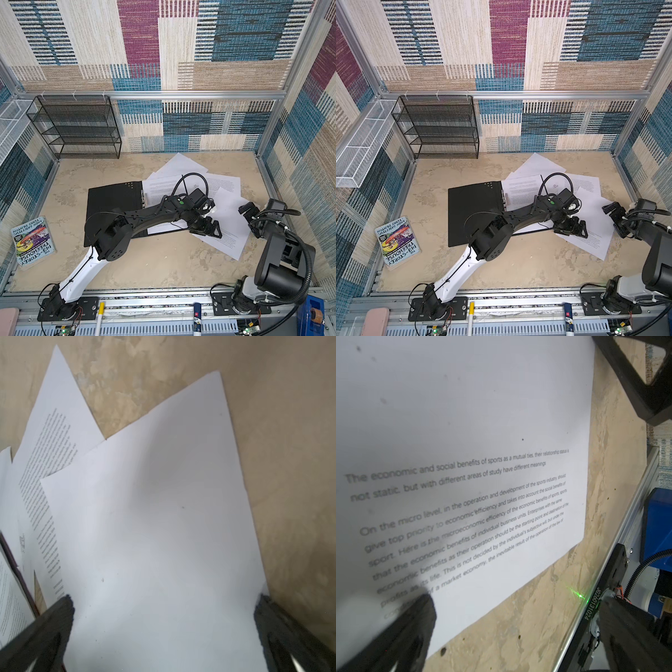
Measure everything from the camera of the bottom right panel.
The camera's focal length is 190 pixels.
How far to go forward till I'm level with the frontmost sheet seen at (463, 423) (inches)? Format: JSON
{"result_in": 1.3}
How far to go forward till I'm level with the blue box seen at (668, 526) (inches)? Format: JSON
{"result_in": 8.7}
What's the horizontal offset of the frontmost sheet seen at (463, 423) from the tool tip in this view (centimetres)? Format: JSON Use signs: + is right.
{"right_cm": -2.5}
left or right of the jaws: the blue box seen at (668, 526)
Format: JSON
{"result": "right"}
